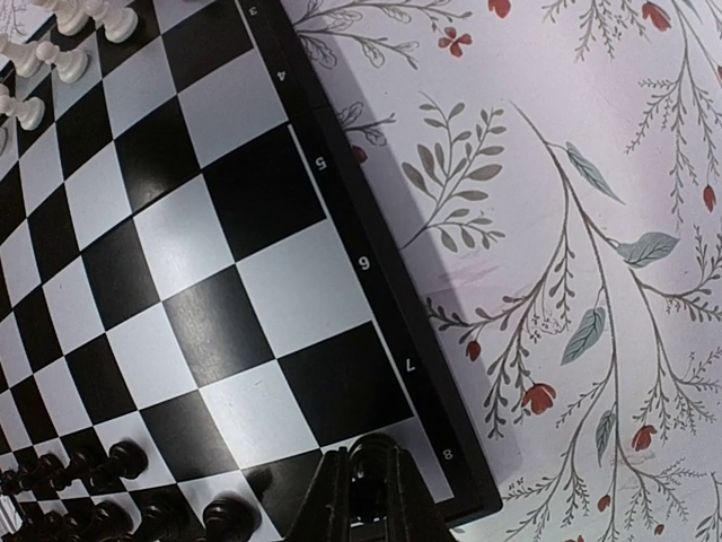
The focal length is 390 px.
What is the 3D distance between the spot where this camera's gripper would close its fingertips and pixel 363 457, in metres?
0.010

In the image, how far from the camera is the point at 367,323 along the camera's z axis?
10.8 centimetres

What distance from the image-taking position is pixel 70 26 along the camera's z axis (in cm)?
11.6

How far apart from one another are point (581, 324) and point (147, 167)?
0.521 feet

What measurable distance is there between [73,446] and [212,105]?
15.7cm

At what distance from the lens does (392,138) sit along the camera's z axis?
12.2 centimetres

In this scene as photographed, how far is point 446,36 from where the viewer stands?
11.9cm

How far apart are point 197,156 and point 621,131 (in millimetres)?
147

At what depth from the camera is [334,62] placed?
124mm

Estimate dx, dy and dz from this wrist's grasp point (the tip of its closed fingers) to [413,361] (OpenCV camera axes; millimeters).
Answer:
(13, -26, 13)

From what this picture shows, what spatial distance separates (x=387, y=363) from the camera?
108mm

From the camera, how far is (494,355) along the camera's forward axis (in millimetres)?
120

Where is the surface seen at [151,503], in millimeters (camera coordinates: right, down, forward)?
(-84, 93, 118)

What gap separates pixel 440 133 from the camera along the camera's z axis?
0.120 meters

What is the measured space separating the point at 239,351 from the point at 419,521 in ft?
0.246

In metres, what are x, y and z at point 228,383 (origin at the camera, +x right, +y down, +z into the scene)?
(-0.043, 0.037, 0.114)

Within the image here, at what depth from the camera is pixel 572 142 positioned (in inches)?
4.49

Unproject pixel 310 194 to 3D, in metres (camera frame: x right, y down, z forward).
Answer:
(-0.015, -0.021, 0.110)

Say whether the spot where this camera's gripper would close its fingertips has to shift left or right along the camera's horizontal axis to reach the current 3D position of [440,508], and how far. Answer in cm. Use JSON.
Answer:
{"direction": "right", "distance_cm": 2.4}

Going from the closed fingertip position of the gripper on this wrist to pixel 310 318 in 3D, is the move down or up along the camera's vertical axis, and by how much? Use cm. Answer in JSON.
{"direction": "up", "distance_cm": 3.8}

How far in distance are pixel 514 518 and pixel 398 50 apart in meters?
0.180

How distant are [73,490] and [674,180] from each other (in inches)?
11.56
